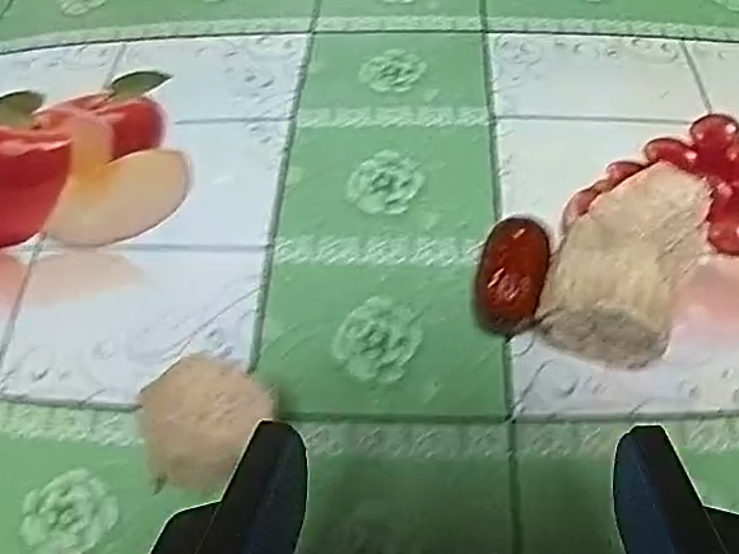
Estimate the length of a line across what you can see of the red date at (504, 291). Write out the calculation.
Real span ≈ 2.8 cm
Edge pixels: (492, 333), (527, 216)
Span in the image = √((527 − 492)² + (333 − 216)²) = 122 px
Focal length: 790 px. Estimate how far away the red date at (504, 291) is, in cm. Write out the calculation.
Distance = focal length × real span ÷ span in the image = 790 × 2.8 ÷ 122 = 18.1 cm
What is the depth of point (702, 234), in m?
0.19
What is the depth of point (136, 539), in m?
0.15
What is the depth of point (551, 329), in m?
0.17
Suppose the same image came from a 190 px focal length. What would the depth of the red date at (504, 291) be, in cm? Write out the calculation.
Distance = focal length × real span ÷ span in the image = 190 × 2.8 ÷ 122 = 4.4 cm
